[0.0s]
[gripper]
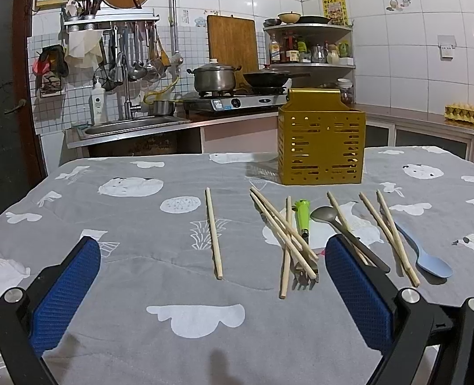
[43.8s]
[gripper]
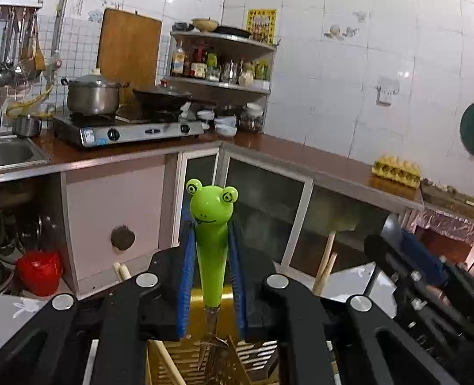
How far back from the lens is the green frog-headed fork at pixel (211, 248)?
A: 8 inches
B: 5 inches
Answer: B
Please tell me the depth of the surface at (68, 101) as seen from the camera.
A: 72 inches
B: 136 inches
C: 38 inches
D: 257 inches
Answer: C
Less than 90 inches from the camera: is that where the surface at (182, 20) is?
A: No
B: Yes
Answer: B
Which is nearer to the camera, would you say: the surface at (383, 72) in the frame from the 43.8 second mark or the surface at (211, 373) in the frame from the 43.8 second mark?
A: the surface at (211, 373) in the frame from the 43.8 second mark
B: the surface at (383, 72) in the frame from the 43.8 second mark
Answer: A
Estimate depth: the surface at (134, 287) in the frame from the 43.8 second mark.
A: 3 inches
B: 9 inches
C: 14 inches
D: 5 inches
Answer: A
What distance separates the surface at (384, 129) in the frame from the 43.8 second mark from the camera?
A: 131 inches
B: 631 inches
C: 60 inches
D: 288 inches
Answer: C
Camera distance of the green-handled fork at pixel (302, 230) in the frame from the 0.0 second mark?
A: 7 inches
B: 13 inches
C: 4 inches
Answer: B
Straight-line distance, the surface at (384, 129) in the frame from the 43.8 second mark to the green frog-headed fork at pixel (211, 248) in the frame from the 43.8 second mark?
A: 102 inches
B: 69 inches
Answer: B
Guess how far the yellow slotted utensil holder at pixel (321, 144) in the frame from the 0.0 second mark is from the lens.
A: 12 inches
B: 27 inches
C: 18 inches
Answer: C
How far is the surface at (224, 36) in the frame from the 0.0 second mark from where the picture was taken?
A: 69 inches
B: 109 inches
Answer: A
